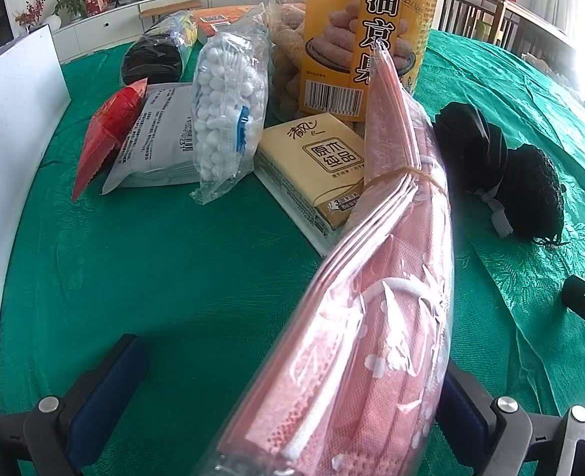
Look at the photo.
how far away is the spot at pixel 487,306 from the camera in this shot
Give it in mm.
about 125 millimetres
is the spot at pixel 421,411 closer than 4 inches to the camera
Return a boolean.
true
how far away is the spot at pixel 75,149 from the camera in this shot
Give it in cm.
about 19.3 centimetres
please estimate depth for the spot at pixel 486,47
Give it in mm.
about 526 millimetres
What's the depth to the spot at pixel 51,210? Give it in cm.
about 15.3 centimetres
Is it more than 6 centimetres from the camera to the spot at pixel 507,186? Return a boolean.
true
